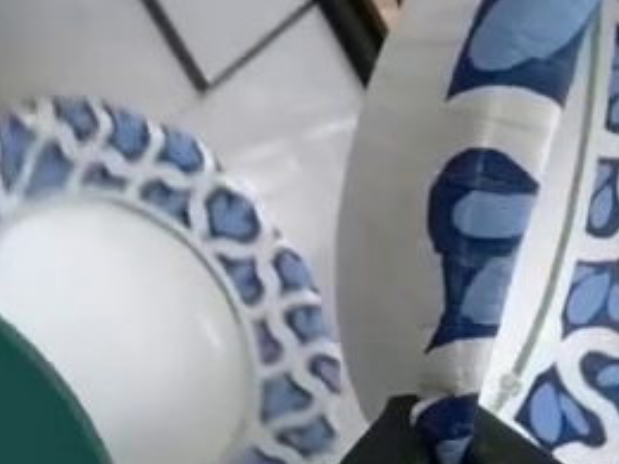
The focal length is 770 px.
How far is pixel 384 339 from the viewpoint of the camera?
10.0 centimetres

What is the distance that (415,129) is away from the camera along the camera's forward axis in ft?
0.324

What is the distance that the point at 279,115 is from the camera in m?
0.507

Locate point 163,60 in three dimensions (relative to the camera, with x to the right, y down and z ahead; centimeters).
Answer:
(-7.9, -9.2, 43.8)

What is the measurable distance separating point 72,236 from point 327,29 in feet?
1.161

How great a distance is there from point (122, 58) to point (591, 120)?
0.308 m

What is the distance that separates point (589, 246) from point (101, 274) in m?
0.230

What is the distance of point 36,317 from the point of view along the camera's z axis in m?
0.297

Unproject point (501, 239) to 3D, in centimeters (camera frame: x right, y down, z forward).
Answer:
(2.3, 0.1, 9.0)

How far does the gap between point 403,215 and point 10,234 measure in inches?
9.53

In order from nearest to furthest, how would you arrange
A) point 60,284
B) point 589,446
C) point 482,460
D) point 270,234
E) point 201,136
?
1. point 482,460
2. point 589,446
3. point 60,284
4. point 270,234
5. point 201,136

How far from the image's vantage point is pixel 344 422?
32.8cm

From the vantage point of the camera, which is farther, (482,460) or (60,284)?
(60,284)

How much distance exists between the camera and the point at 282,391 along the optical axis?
34.4 centimetres

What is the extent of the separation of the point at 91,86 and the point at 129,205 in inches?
2.96

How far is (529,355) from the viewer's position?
147 millimetres

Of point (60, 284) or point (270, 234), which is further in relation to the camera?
point (270, 234)

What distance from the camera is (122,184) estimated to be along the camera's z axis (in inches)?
13.26

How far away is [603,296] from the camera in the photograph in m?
0.151

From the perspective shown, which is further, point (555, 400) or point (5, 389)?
point (5, 389)

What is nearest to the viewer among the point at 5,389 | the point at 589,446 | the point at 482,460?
the point at 482,460

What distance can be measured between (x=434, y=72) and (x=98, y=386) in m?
0.241

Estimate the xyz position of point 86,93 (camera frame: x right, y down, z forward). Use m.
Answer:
(-0.104, -0.064, 0.379)
